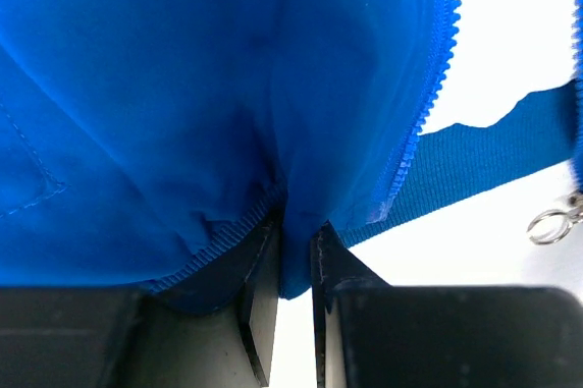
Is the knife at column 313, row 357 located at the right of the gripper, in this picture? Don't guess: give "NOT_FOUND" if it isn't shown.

NOT_FOUND

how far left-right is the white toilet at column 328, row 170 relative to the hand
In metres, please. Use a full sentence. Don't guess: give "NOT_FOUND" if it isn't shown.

NOT_FOUND

